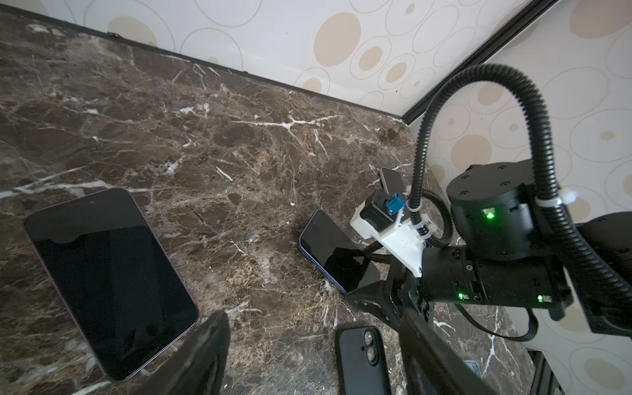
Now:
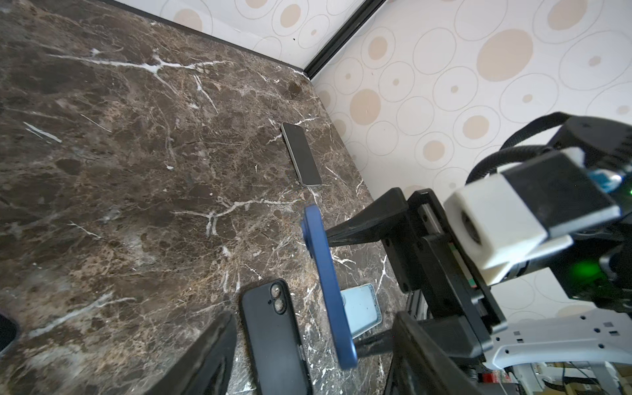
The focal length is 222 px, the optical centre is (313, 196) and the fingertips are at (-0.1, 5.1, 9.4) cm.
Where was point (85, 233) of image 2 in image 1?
[237, 250]
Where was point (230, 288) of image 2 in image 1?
[329, 322]
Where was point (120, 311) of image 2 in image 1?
[251, 319]
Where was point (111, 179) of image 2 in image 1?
[256, 210]
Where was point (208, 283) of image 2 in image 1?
[312, 313]
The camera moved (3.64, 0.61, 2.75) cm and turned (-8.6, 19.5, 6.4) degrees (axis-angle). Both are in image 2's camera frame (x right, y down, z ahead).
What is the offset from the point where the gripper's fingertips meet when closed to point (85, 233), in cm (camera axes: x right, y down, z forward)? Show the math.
In image 1: (237, 250)
Lens distortion: small
With the camera's turn undone = (237, 250) rotated by (8.6, -19.5, -6.4) degrees = (148, 237)
Shift in x = 148 - 85 = 63 px
Pixels from centre = 148 - 313 = -165 px
Depth = (focal length * move right - pixels from centre * move ahead) / shift = (222 * 3.64 - (-165) * 2.75) / 63 = (808.08 - (-453.75)) / 63 = 1261.83 / 63 = 20.0 cm
Right of the camera: about -20.7 cm
Down from the camera: about 3.1 cm
Offset = (right, down, depth) - fingertips = (-20.7, 3.1, 20.0) - (-0.1, 5.1, 9.4) = (-20.6, -2.0, 10.6) cm
Between the fingers? no
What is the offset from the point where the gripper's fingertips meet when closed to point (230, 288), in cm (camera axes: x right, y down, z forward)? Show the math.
In image 1: (329, 322)
Lens distortion: small
With the camera's turn undone = (329, 322) rotated by (8.6, -19.5, -6.4) degrees = (265, 285)
Shift in x = 265 - 230 = 35 px
Pixels from centre = 265 - 313 = -48 px
Depth = (focal length * move right - pixels from centre * move ahead) / shift = (222 * 3.64 - (-48) * 2.75) / 35 = (808.08 - (-132)) / 35 = 940.08 / 35 = 26.9 cm
Right of the camera: about -10.0 cm
Down from the camera: about 10.4 cm
Offset = (right, down, depth) - fingertips = (-10.0, 10.4, 26.9) - (-0.1, 5.1, 9.4) = (-9.9, 5.3, 17.5) cm
Between the fingers? no
